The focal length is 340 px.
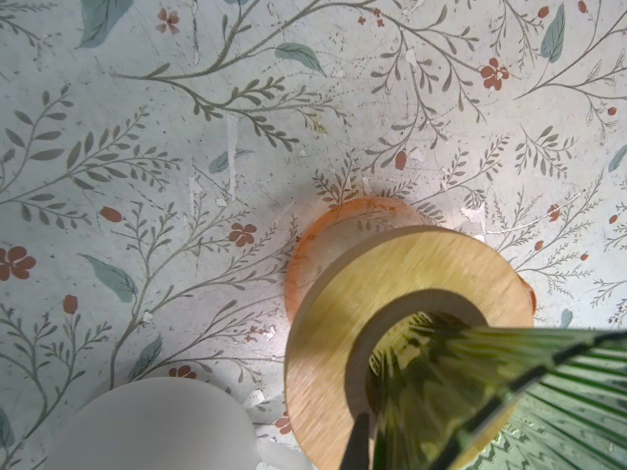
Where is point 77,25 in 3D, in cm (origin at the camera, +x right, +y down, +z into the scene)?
(-10.3, -8.8, 17.9)

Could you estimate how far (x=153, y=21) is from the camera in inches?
7.12

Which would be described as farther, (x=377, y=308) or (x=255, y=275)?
(x=255, y=275)

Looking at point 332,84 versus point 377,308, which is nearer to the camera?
point 377,308

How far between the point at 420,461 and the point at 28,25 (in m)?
0.222

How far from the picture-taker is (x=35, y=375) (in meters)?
0.210

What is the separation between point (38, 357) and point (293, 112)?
179 mm

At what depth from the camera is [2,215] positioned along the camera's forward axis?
0.193m

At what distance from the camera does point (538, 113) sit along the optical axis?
0.208m

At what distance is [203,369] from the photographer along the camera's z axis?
21.9 cm

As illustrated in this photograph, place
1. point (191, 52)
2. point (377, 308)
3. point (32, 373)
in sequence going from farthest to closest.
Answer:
point (32, 373) → point (191, 52) → point (377, 308)

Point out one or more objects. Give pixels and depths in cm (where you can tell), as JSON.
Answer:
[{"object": "white frosted cup", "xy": [145, 459], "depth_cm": 15.8}, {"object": "green ribbed dripper", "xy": [577, 409]}, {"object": "wooden collar", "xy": [368, 277], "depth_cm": 11.1}]

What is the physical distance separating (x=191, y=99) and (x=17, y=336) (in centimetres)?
14.3

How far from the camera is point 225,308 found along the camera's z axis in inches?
8.39

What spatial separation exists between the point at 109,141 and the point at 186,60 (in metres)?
0.053

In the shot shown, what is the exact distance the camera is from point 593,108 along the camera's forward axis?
0.211 metres

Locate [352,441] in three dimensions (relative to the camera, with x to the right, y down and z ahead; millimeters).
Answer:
(10, 47, 81)

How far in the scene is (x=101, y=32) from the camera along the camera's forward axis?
18.0cm
